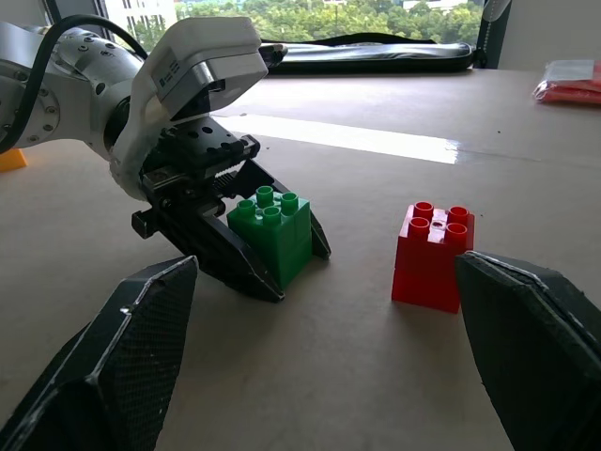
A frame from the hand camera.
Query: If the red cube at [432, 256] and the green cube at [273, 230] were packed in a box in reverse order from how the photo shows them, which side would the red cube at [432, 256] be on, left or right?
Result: Left
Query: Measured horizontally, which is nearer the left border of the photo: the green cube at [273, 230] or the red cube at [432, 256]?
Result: The green cube
